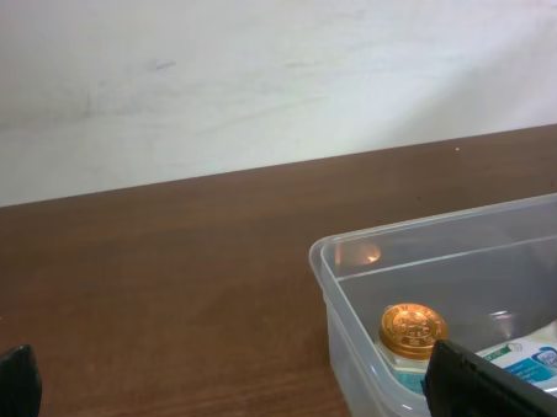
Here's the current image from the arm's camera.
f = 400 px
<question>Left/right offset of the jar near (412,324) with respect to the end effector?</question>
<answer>0.108 metres right</answer>
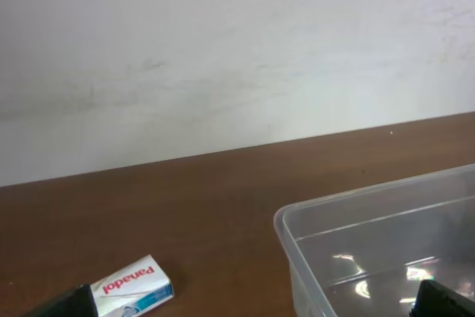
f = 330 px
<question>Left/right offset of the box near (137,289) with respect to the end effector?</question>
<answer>0.110 metres left</answer>
